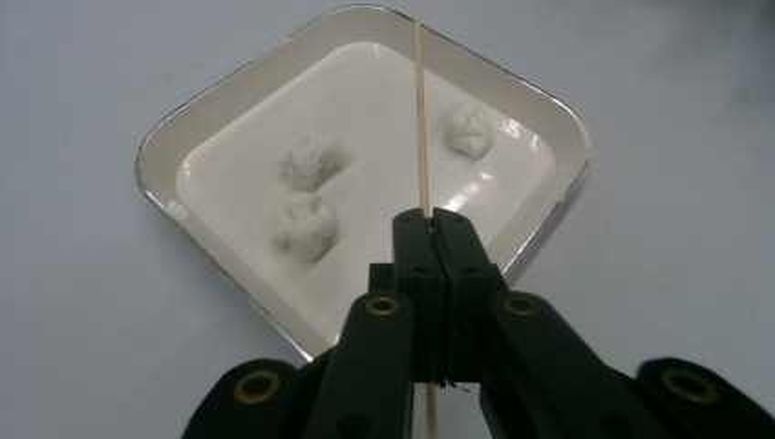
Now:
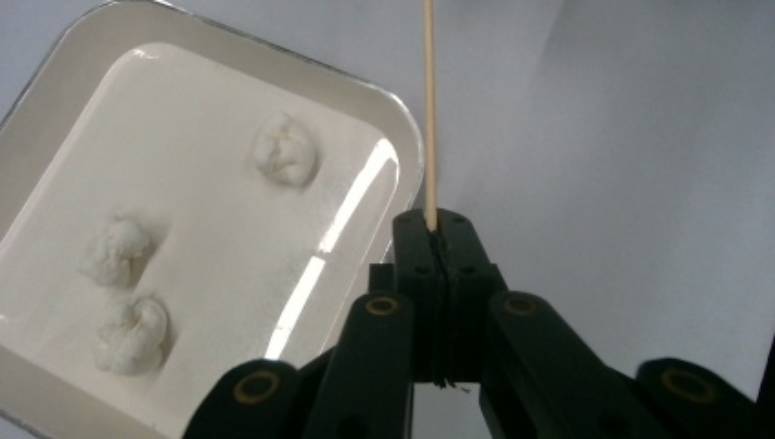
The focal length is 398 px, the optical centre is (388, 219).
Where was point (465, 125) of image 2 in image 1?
[610, 154]
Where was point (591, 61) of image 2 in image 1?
[719, 138]
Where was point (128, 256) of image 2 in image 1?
[324, 163]
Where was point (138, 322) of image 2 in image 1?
[317, 212]
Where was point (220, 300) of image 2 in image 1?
[383, 223]
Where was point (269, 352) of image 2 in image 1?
hidden
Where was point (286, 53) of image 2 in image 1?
[489, 63]
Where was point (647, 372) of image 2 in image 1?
on the gripper
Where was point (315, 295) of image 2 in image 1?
hidden
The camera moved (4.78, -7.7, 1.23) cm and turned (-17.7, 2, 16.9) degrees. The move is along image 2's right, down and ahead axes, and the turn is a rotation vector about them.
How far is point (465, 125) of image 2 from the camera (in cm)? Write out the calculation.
Match in image 1: (610, 154)
Lens distortion: small
Corrected for the turn = (610, 154) rotated by (17.7, -2, -16.9) degrees = (570, -50)
Parallax in y = -50 - 125 = -175 px
Pixels from centre = -50 - 219 = -269 px
Depth = (focal length * move down - pixels from centre * move ahead) / parallax = (398 * (-7.7) - (-269) * 1.23) / (-175) = (-3064.6 - (-330.87)) / (-175) = -2733.73 / (-175) = 15.6 cm
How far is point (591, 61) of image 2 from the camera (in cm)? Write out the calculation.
Match in image 1: (719, 138)
Lens distortion: small
Corrected for the turn = (719, 138) rotated by (17.7, -2, -16.9) degrees = (686, -107)
Parallax in y = -107 - 61 = -168 px
Pixels from centre = -107 - 219 = -326 px
Depth = (focal length * move down - pixels from centre * move ahead) / parallax = (398 * (-7.7) - (-326) * 1.23) / (-168) = (-3064.6 - (-400.98)) / (-168) = -2663.62 / (-168) = 15.9 cm
